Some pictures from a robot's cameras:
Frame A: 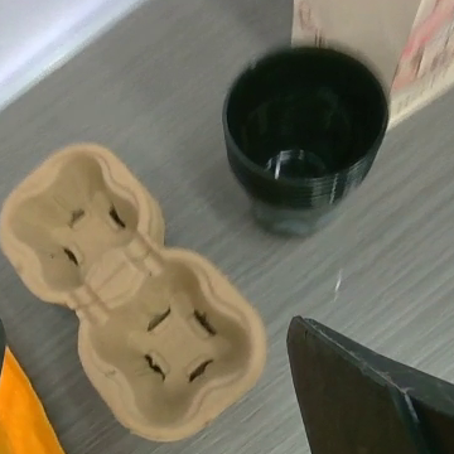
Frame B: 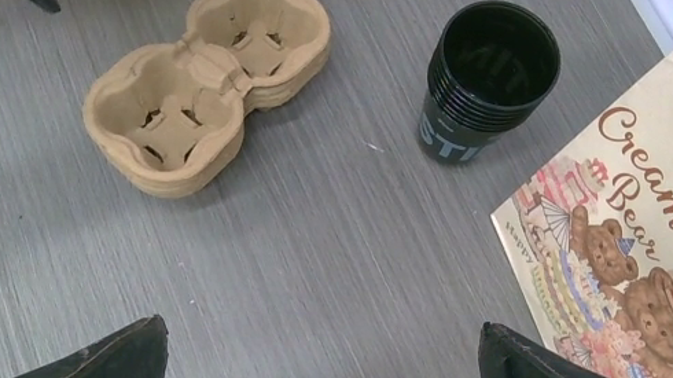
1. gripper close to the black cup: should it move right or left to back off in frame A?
left
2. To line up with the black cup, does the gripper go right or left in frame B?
right
